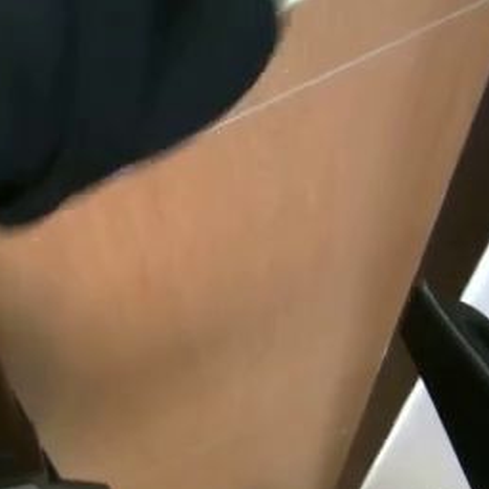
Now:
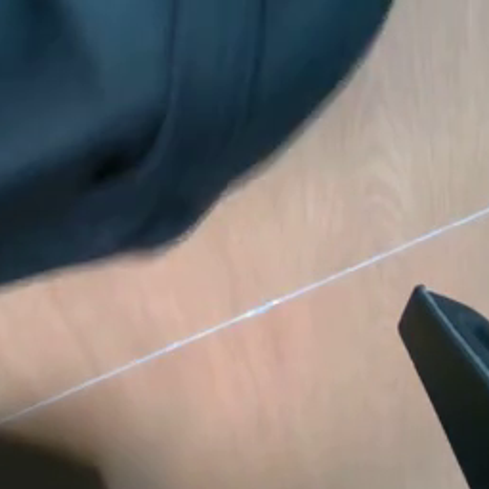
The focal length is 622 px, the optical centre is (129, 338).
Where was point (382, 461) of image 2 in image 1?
[255, 304]
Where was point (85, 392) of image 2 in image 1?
out of view
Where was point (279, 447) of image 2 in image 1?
[160, 299]
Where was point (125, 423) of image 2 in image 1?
[6, 285]
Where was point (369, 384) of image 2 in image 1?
[244, 235]
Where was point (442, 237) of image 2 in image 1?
[317, 88]
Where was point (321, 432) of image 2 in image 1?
[199, 282]
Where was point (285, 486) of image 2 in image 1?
[166, 333]
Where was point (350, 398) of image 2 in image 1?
[226, 249]
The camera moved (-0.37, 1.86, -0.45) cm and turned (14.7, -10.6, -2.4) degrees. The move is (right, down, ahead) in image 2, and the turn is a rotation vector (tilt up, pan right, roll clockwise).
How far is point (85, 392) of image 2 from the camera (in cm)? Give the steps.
Same point in image 1: out of view, so can't triangulate
Depth by eye ≈ 57.5 cm
